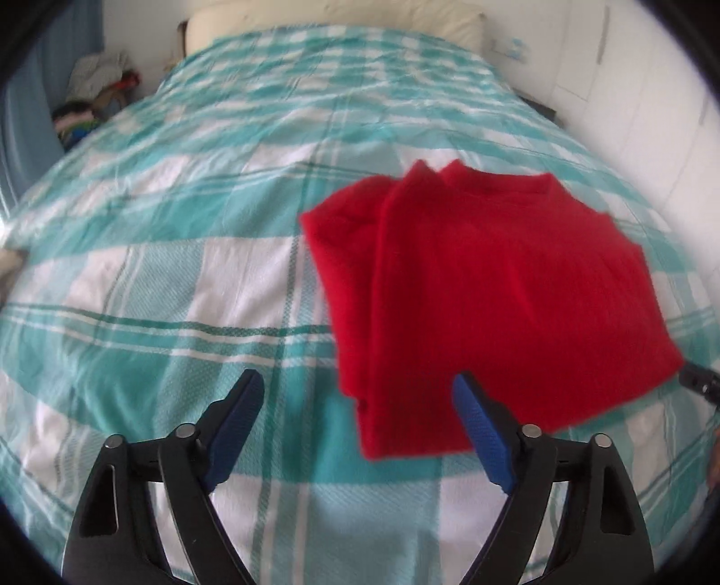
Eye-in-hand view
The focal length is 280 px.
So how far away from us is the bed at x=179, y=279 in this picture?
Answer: 0.188 m
